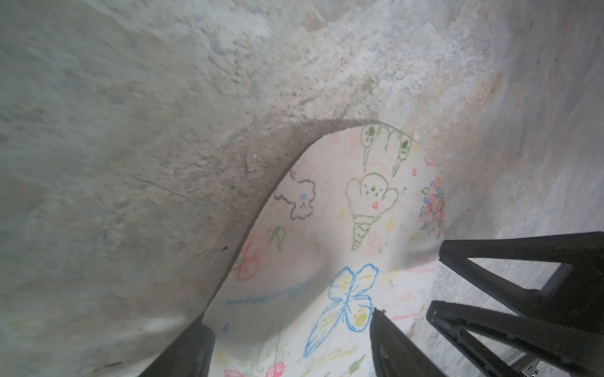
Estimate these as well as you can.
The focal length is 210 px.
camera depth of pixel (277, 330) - 11 centimetres
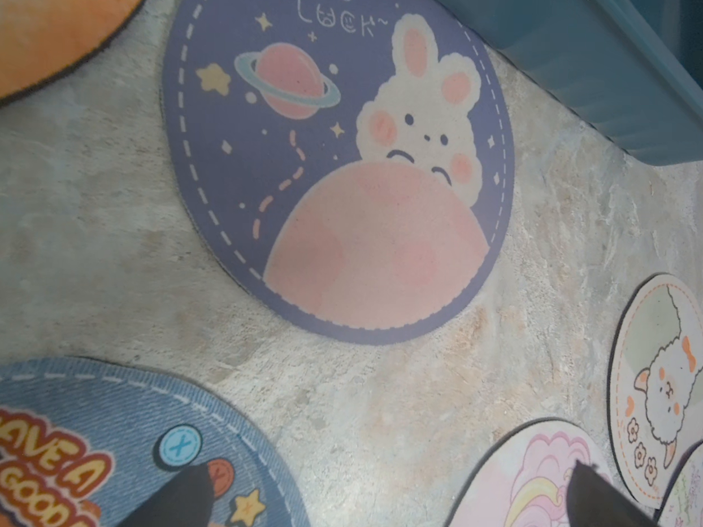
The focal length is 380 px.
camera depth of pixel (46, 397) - 12 centimetres
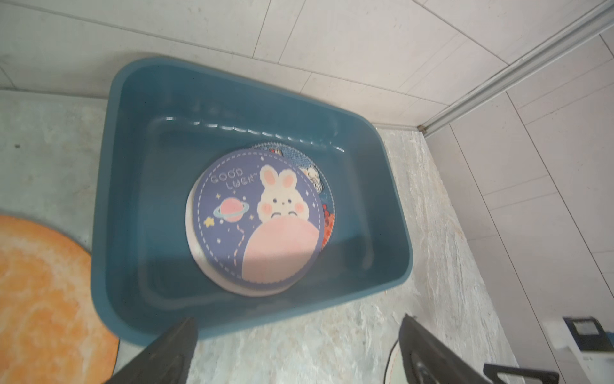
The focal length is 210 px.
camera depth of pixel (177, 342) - 8 centimetres
